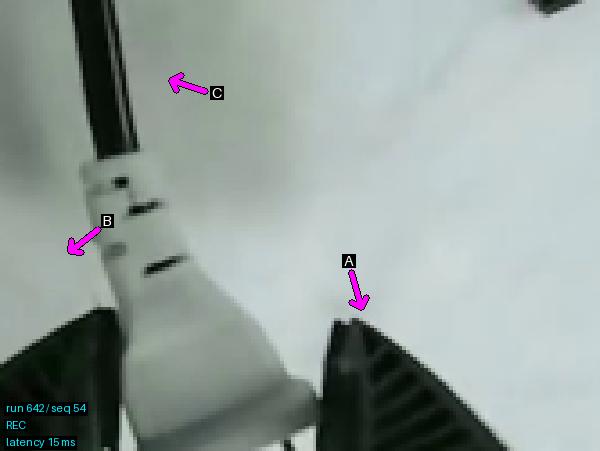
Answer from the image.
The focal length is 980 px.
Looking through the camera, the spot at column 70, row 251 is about 14.5 cm away.
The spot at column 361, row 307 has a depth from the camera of 15.2 cm.
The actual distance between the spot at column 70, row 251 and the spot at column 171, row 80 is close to 3.1 cm.
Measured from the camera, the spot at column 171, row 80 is 13.6 cm away.
